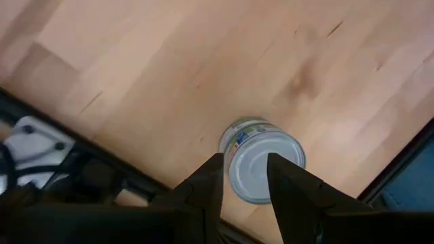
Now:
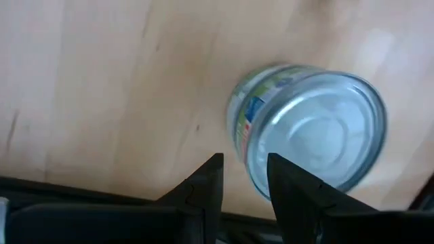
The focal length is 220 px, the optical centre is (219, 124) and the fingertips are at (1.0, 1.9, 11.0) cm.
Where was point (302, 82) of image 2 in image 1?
[270, 133]
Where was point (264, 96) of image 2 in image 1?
[249, 133]
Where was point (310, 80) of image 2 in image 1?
[274, 133]
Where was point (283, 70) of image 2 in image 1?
[262, 124]
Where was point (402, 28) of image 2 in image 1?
[333, 122]
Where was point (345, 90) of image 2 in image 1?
[289, 143]
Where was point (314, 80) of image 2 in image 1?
[276, 134]
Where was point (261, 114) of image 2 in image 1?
[245, 142]
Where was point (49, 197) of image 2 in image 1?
[92, 151]
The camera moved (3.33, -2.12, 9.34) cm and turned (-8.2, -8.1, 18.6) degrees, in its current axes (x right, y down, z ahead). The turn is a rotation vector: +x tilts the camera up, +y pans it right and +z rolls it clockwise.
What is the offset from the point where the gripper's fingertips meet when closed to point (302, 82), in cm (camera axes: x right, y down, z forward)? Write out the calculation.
Match in image 1: (270, 133)
Lens distortion: small
With the camera's turn undone = (270, 133) rotated by (8.2, 8.1, -18.6) degrees = (299, 79)
Disparity in x = 299 - 302 = -3 px, too small to triangulate
Estimated depth: about 11.3 cm
Right of the camera = (x - centre x) * depth / focal length = (302 - 219) * 11.3 / 220 = 4.3 cm
Down from the camera = (y - centre y) * depth / focal length = (82 - 124) * 11.3 / 220 = -2.2 cm
From the fingertips = (right, down, depth) - fingertips = (4.3, -2.2, 11.3) - (1.0, 1.9, 11.0) = (3.3, -4.1, 0.3) cm
Between the fingers? no
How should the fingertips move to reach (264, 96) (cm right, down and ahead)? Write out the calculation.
Match in image 1: (249, 133)
Lens distortion: small
With the camera's turn undone = (249, 133) rotated by (8.2, 8.1, -18.6) degrees = (278, 86)
Disparity in x = 278 - 264 = 14 px
Pixels from centre = 278 - 219 = 59 px
Depth = (focal length * move right - pixels from centre * move ahead) / disparity = (220 * 3.33 - 59 * 9.34) / 14 = (732.6 - 551.06) / 14 = 181.54 / 14 = 13.0 cm
Right of the camera = (x - centre x) * depth / focal length = (264 - 219) * 13.0 / 220 = 2.7 cm
Down from the camera = (y - centre y) * depth / focal length = (96 - 124) * 13.0 / 220 = -1.7 cm
From the fingertips = (right, down, depth) - fingertips = (2.7, -1.7, 13.0) - (1.0, 1.9, 11.0) = (1.7, -3.6, 2.0) cm
Between the fingers? no
